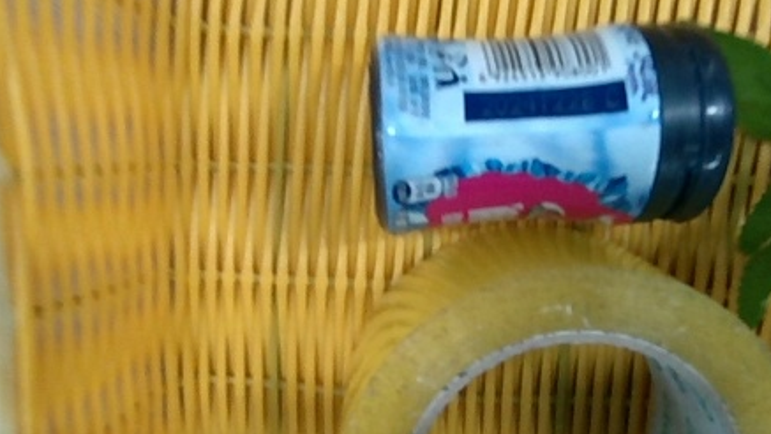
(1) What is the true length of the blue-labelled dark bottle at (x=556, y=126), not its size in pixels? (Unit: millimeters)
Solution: I make the blue-labelled dark bottle at (x=556, y=126) about 78 millimeters.
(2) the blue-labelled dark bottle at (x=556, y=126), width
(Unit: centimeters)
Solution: Around 4.1 centimeters, I'd say.
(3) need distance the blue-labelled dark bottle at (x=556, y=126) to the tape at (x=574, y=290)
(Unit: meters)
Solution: They're about 0.037 meters apart.
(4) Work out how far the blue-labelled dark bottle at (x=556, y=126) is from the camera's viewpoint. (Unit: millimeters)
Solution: About 147 millimeters from the camera.
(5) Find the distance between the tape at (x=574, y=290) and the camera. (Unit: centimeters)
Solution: It's roughly 15.2 centimeters from the lens.
